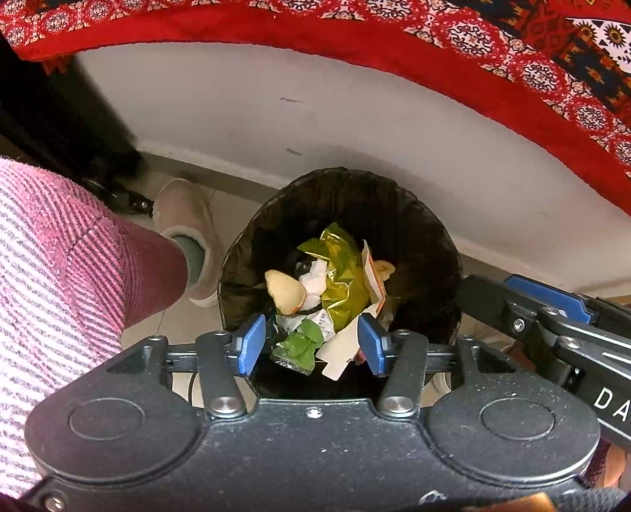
> Which of the spot at pixel x=197, y=323 or the black bin located at x=426, y=232 is the shorter distance from the camera?
black bin located at x=426, y=232
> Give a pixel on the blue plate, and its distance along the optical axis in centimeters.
not found
